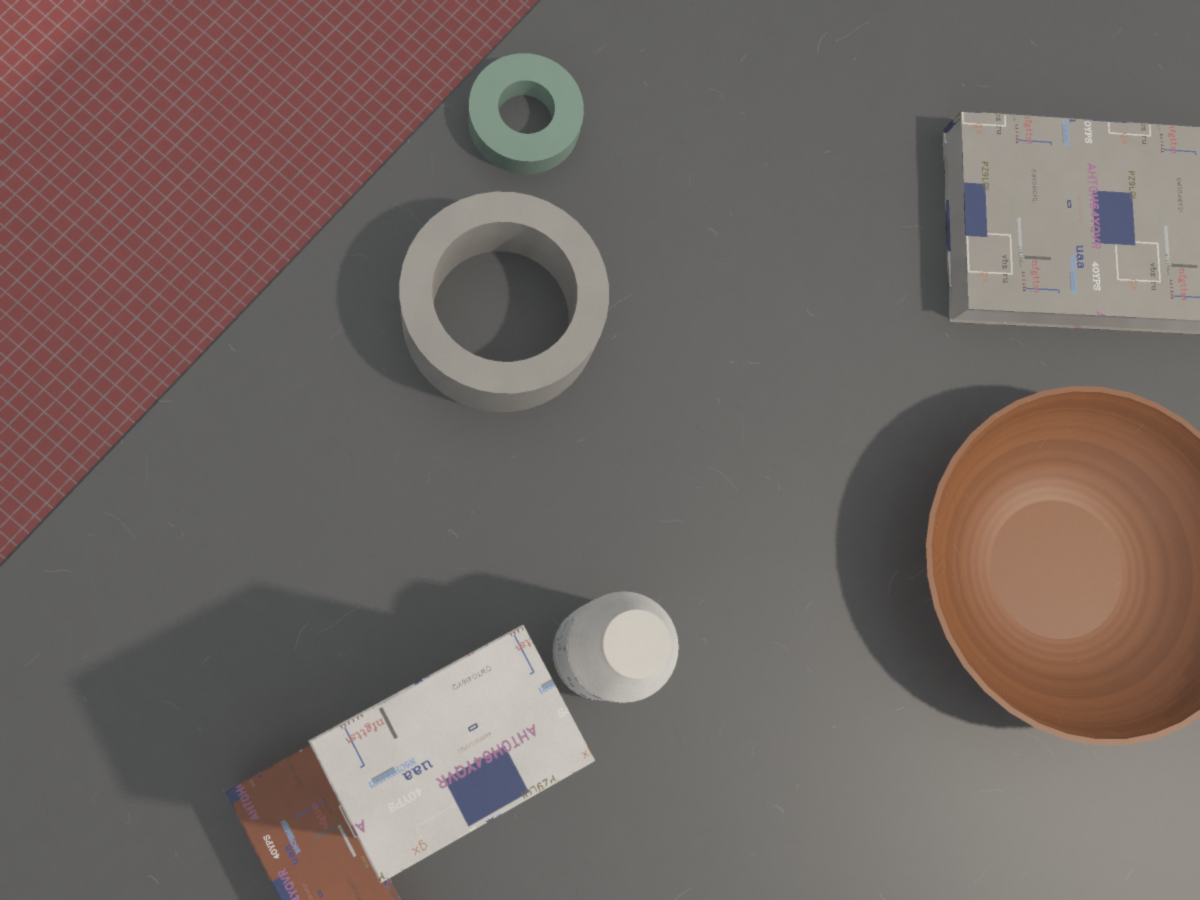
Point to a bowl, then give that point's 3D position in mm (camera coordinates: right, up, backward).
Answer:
[1075, 563], at (269, -64, -739)

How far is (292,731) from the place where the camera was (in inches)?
26.59

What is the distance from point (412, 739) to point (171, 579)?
22.7 cm

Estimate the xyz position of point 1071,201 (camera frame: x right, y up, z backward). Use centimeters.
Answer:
(27.2, 14.3, -75.2)

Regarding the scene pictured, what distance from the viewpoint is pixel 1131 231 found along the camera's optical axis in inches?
29.66

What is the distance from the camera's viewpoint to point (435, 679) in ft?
1.712

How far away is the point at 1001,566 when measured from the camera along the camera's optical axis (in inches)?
28.89

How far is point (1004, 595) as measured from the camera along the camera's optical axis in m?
0.731

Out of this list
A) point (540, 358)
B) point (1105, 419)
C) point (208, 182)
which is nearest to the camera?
point (540, 358)

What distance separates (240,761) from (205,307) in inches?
39.65

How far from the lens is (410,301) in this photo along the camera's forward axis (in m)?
0.674

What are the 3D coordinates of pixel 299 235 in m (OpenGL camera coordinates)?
(-0.369, 0.264, -1.605)

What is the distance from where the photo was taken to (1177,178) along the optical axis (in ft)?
2.504

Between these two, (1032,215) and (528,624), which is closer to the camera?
(528,624)

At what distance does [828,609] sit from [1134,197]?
30.0 cm

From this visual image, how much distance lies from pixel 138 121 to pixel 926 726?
1286 mm

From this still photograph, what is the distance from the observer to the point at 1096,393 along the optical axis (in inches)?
27.88

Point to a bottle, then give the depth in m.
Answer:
(616, 648), 0.572 m

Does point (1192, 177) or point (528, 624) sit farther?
point (1192, 177)
